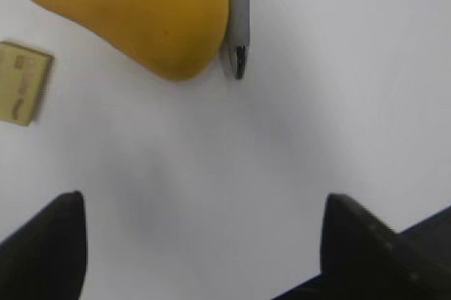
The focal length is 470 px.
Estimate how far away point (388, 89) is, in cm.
23.9
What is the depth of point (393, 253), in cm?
8.8
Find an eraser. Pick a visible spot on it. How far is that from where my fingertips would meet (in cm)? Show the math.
Where the fingertips would meet: pixel (201, 225), depth ≈ 12.0 cm
Eraser: pixel (21, 68), depth ≈ 19.5 cm
Ahead = object depth - fingertip depth = 19.5 - 12.0 = 7.5 cm
Right of the fingertips ≈ -7.3 cm
Down from the fingertips ≈ -4.5 cm
Total distance = sqrt(ahead^2 + right^2 + down^2) = sqrt(7.5^2 + (-7.3)^2 + (-4.5)^2) = 11.4 cm
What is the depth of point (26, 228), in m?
0.098
